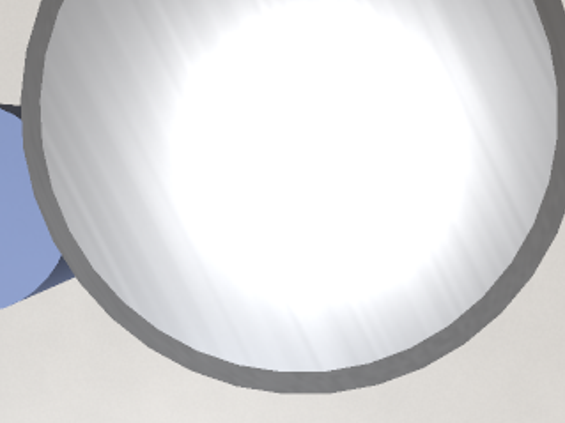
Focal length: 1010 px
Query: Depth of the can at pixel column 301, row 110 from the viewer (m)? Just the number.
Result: 0.128
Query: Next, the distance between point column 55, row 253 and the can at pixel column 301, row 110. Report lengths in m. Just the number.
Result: 0.054
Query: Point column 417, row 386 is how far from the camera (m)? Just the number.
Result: 0.240
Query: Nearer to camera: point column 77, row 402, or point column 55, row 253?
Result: point column 55, row 253
